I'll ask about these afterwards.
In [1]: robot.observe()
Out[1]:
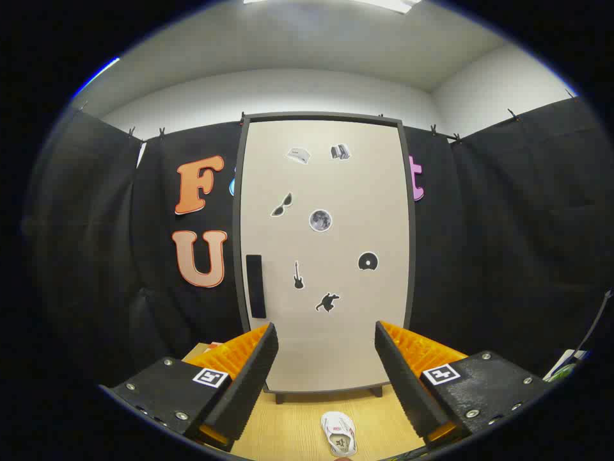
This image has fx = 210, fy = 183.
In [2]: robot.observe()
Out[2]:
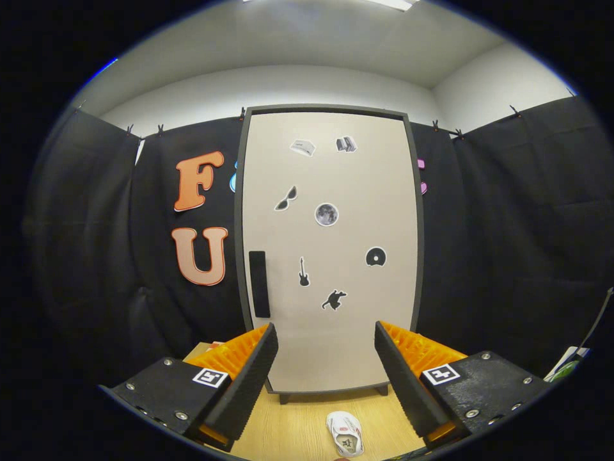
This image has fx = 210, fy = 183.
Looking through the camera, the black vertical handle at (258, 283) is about 0.34 metres away.
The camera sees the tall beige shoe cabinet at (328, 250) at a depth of 0.35 metres.
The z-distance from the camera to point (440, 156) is 0.97 metres.
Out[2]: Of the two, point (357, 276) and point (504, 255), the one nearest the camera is point (357, 276).
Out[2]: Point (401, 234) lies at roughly 0.35 metres from the camera.
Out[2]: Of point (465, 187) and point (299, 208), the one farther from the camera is point (465, 187).
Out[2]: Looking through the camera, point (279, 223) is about 0.35 metres away.
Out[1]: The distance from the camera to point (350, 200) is 0.37 metres.
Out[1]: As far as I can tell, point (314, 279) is 0.37 metres from the camera.
